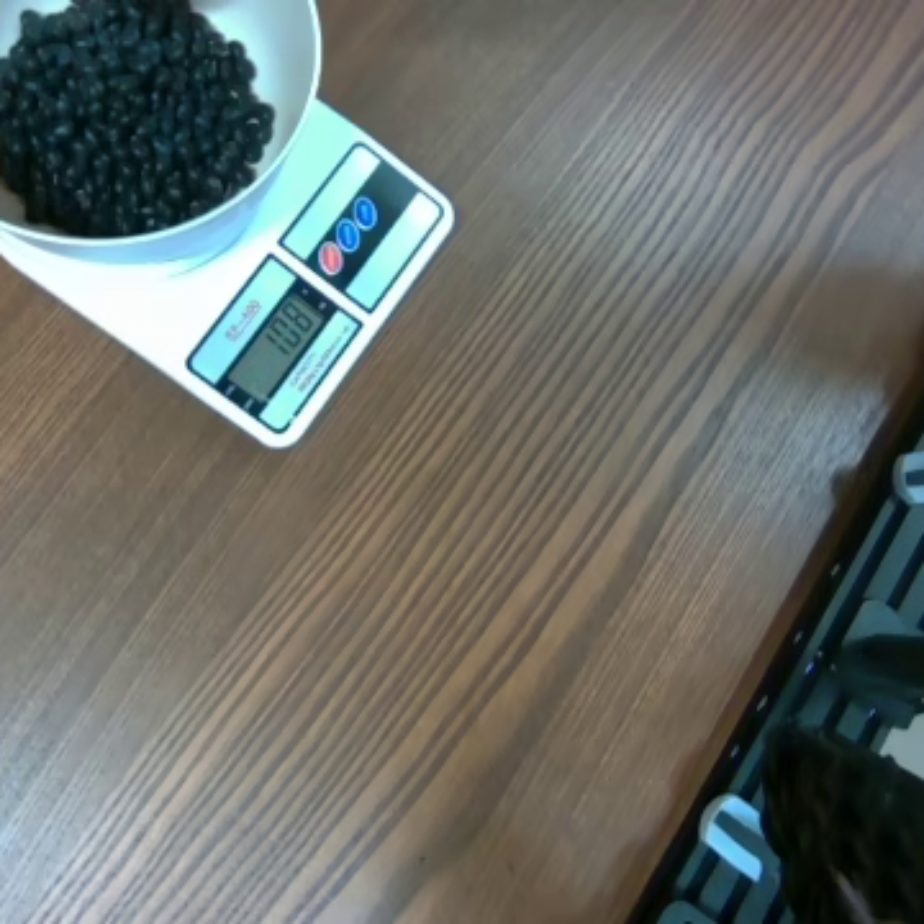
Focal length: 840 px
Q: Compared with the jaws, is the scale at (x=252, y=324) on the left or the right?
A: Should be left.
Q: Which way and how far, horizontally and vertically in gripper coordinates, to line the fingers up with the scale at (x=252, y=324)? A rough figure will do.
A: Move the gripper 0.07 meters to the left and 0.04 meters down.
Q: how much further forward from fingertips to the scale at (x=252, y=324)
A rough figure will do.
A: Approx. 0.30 meters.
